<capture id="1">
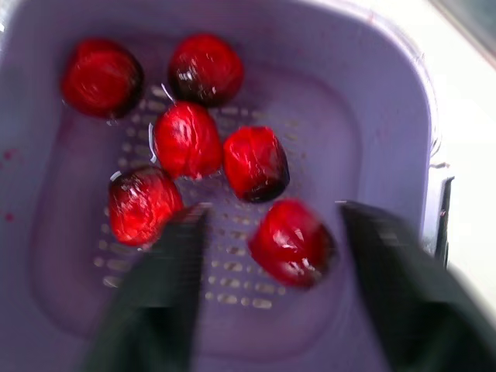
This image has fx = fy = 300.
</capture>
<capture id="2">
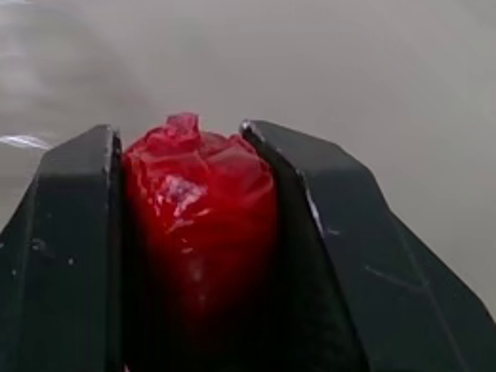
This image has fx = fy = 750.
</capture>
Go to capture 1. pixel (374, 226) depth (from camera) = 7.9 centimetres
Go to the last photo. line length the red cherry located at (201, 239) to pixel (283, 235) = 1.0 centimetres
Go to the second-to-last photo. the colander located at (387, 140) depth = 12.5 centimetres
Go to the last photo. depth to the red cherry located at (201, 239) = 7.4 centimetres
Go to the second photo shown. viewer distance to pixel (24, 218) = 7.0 centimetres
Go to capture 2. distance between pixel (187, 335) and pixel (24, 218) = 2.0 centimetres
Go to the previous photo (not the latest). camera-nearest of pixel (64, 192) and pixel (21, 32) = Pixel (21, 32)
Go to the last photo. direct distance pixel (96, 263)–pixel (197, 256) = 1.2 centimetres
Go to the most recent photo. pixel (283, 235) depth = 8.0 centimetres
